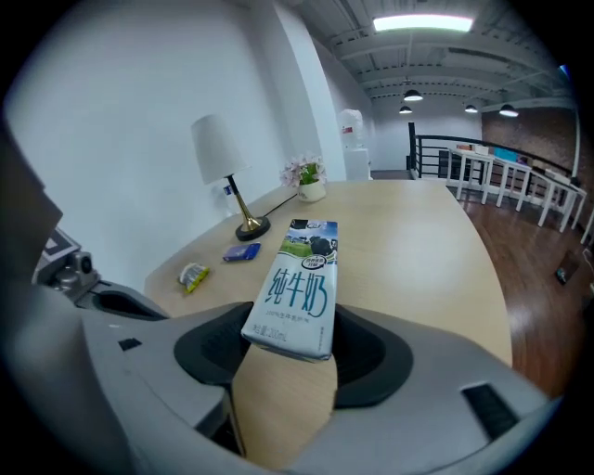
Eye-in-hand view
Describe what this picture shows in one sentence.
A gripper holds a milk carton above a light wooden table with a lamp, a potted flowering plant and two small packets on it, in a white-walled room.
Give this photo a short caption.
Gripper holding a milk carton over a table
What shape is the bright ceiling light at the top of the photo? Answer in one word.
Rectangular
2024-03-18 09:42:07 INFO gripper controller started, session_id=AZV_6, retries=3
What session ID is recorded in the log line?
AZV_6
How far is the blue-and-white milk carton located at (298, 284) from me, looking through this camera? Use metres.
0.087
